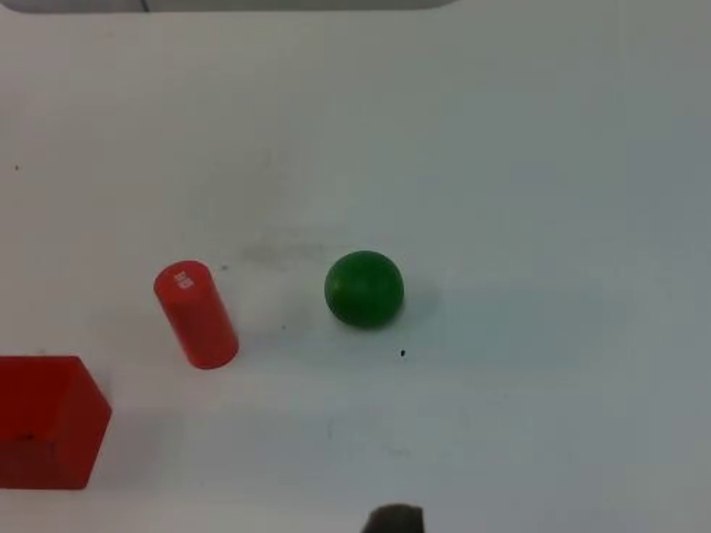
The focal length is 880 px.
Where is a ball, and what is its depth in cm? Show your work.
Location: (364, 287)
Endpoints: (325, 290), (403, 290)
Span in the image = 403 − 325 = 78 px
Actual span ≈ 4.2 cm
Distance from the camera = focal length × actual span ÷ span in the image = 880 × 4.2 ÷ 78 = 47.4 cm
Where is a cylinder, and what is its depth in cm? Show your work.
Location: (196, 315)
Endpoints: (171, 328), (222, 302)
Span in the image = √((222 − 171)² + (328 − 302)²) = 57 px
Actual span ≈ 2.8 cm
Distance from the camera = focal length × actual span ÷ span in the image = 880 × 2.8 ÷ 57 = 43.2 cm
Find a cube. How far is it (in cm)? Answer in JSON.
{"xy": [44, 420], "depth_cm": 40.9}
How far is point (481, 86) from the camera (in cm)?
64.2
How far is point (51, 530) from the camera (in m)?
0.427
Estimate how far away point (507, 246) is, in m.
0.537
